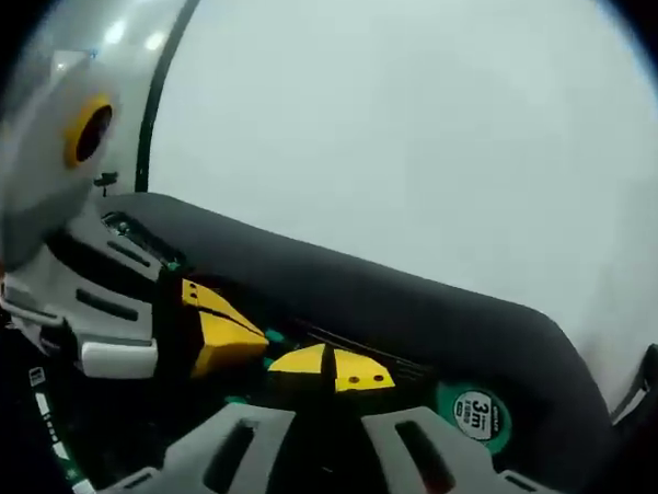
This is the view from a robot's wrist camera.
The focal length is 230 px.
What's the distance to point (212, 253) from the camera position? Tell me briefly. From the viewpoint of this photo, point (212, 253) is 257mm away.
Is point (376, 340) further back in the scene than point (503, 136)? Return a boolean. false
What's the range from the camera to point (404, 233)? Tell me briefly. The distance between the lens and point (404, 233) is 366mm.
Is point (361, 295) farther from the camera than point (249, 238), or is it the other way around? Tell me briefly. Comparing how far point (361, 295) and point (249, 238) are from the camera, the farther is point (249, 238).
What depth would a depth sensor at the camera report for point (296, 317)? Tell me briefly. Looking through the camera, point (296, 317) is about 167mm away.
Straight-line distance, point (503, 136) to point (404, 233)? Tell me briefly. The actual distance between point (503, 136) and point (404, 233) is close to 240mm.
